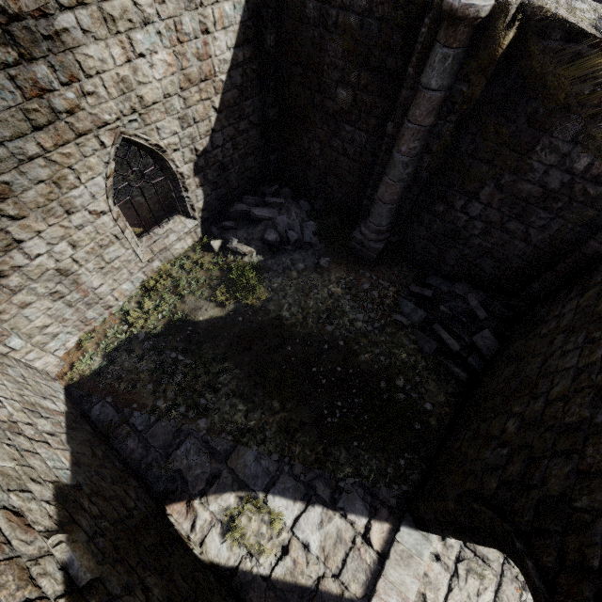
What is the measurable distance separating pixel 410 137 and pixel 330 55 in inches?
110

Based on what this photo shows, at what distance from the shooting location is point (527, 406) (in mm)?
5066

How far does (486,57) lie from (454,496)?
299 inches

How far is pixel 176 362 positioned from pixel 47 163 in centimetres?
498

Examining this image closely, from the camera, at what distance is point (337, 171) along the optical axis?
904 centimetres

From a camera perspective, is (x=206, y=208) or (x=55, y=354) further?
(x=206, y=208)

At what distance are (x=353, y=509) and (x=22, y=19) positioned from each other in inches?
397

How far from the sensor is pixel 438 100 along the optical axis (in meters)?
5.86

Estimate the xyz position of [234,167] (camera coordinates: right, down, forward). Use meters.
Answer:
(-2.05, -4.11, 9.30)

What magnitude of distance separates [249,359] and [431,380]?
191 inches

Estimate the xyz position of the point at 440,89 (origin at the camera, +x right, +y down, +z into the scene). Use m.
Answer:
(2.64, -4.00, 5.70)

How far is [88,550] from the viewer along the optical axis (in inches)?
131

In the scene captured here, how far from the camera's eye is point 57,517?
3391mm

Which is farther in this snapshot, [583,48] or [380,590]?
[380,590]

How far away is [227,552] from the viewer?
19.7ft

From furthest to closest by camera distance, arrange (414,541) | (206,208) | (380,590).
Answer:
(206,208)
(414,541)
(380,590)

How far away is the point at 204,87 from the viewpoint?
275 inches

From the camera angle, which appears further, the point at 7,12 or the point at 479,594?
the point at 479,594

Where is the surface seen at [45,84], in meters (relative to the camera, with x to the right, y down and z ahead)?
(-4.01, -3.40, 4.72)

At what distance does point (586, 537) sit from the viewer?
292cm

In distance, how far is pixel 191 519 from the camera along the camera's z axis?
6258 millimetres

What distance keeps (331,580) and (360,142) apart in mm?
9880

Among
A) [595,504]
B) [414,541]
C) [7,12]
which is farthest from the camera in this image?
[414,541]
